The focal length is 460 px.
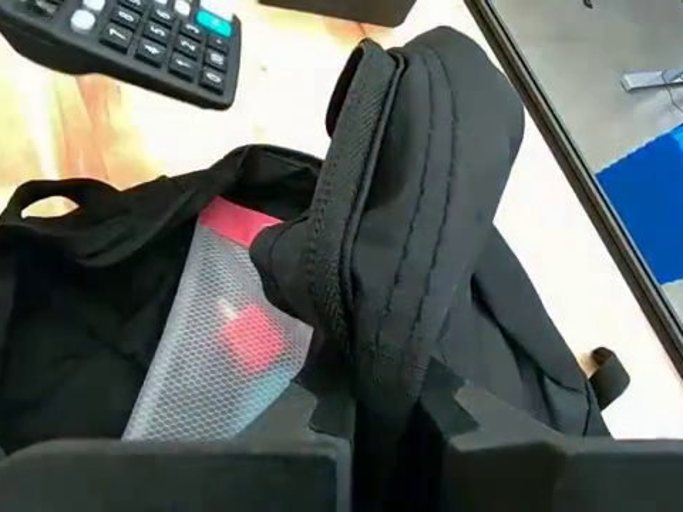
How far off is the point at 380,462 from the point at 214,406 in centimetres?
23.7

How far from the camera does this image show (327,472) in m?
0.035

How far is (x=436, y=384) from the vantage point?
7.4cm

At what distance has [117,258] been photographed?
0.297 meters

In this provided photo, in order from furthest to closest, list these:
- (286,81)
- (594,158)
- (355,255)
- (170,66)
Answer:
(594,158) > (286,81) > (170,66) > (355,255)

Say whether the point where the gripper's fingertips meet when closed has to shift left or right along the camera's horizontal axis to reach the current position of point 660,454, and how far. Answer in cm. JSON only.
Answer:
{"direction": "right", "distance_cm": 2.0}

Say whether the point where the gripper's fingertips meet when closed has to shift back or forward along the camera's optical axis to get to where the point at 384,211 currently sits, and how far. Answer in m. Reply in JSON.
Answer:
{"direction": "back", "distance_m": 0.021}

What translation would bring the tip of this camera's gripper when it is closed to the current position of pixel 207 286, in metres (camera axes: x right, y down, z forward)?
(-0.100, 0.002, 0.213)

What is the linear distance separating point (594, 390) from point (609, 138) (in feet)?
6.979

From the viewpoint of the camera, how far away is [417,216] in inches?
3.44

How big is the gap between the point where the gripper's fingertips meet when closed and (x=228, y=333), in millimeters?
225

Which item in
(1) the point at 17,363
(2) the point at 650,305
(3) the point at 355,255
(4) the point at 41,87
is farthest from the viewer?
(2) the point at 650,305

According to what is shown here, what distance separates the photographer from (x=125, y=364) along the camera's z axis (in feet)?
0.987

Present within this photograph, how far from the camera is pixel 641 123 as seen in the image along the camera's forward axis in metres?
2.368

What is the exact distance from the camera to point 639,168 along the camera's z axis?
1.445m

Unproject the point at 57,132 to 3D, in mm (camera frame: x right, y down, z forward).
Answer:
(-231, -100, 362)

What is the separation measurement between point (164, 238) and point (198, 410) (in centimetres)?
12.0

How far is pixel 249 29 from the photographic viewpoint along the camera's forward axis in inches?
18.69

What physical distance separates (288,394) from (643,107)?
2.932 metres

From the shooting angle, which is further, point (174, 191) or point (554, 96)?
point (554, 96)

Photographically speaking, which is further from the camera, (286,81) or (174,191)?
(286,81)

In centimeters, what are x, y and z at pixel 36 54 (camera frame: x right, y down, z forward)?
(-15.4, -10.2, 22.4)

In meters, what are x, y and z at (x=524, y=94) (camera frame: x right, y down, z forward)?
(0.235, -0.208, 0.606)

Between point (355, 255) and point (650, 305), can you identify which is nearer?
point (355, 255)

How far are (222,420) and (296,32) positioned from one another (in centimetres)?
40.6

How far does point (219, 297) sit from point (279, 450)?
30.0 centimetres

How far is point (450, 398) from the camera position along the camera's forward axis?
0.227 feet
